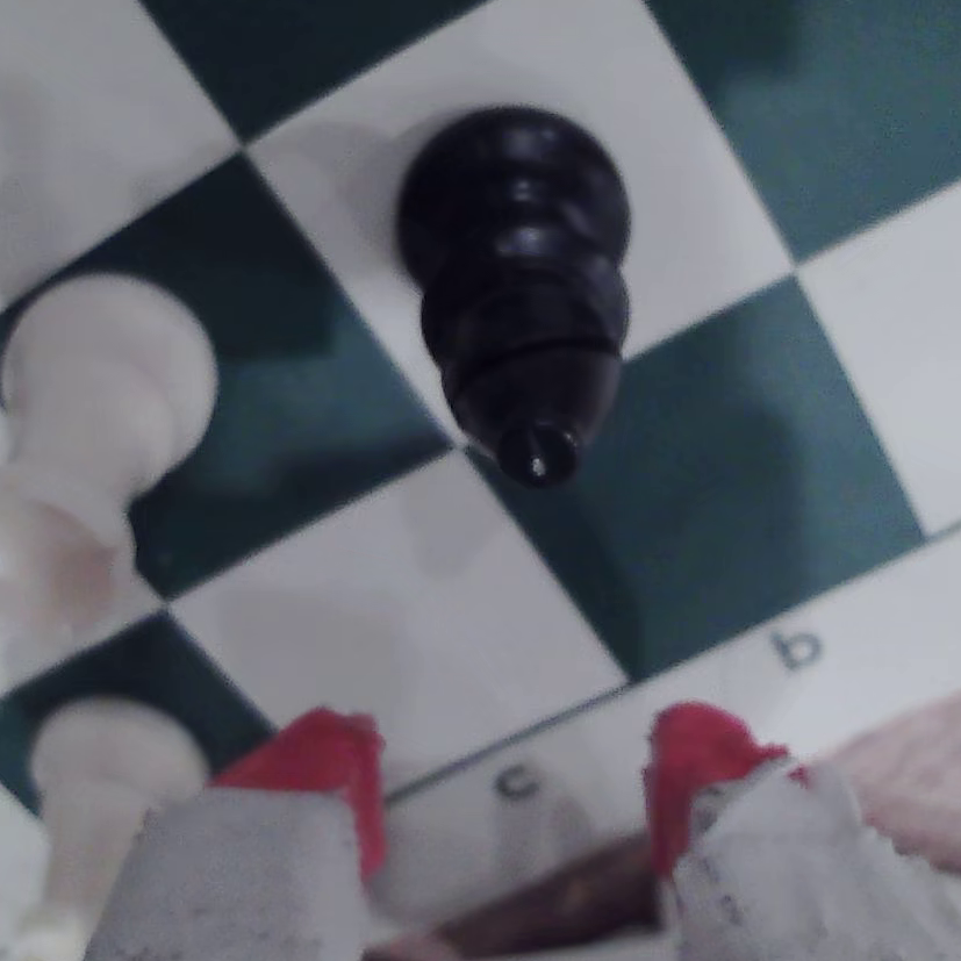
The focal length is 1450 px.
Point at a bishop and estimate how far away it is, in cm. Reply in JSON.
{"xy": [518, 279], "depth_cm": 10.8}
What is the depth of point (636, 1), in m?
0.120
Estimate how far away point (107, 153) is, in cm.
12.5
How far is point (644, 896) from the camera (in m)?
0.181
